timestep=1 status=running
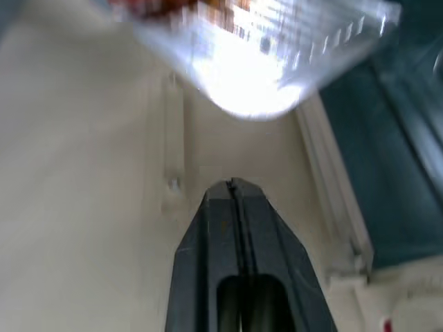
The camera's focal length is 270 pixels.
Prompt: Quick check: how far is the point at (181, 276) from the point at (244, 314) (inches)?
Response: About 0.7 inches

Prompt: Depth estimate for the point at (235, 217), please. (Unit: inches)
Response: About 2.8 inches

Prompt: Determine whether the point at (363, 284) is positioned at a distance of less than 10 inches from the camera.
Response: Yes

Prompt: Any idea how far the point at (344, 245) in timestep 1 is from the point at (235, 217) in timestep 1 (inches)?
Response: About 6.2 inches

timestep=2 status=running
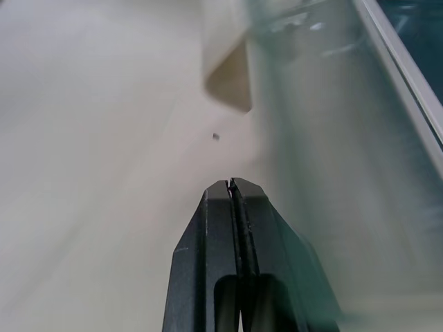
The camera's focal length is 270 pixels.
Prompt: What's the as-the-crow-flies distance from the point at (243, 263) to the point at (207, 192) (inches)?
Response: About 1.0 inches

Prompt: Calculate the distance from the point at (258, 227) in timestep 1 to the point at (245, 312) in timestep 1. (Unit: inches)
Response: About 0.8 inches

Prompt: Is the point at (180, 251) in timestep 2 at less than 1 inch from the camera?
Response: No

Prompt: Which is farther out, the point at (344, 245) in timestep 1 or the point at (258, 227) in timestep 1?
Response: The point at (344, 245) in timestep 1

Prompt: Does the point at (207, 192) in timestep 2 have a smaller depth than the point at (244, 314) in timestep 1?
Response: No

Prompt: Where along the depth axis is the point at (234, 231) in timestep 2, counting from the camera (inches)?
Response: About 2.7 inches

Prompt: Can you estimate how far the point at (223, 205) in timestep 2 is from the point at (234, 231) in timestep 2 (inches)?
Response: About 0.4 inches

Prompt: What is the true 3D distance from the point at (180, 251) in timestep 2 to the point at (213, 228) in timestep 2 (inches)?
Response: About 0.4 inches

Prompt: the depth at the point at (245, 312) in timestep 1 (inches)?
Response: About 2.5 inches

